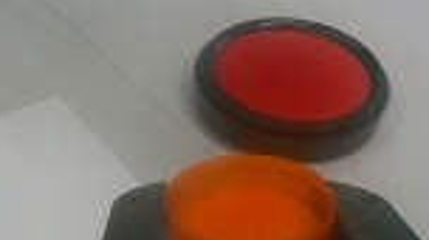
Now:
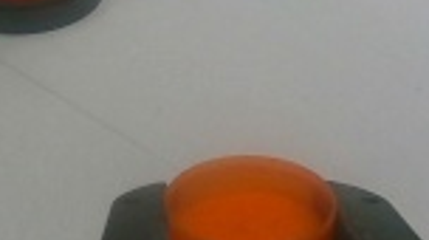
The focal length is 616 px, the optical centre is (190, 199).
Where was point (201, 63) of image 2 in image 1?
out of view
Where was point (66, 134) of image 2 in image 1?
out of view
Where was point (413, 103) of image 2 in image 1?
out of view
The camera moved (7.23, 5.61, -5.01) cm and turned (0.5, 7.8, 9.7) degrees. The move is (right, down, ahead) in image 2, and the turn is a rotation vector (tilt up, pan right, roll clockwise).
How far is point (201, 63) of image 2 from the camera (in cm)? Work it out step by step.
Same point in image 1: out of view, so can't triangulate
Estimated depth ~ 24.6 cm
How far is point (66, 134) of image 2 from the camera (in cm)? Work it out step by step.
Same point in image 1: out of view, so can't triangulate
Estimated depth ~ 21.5 cm
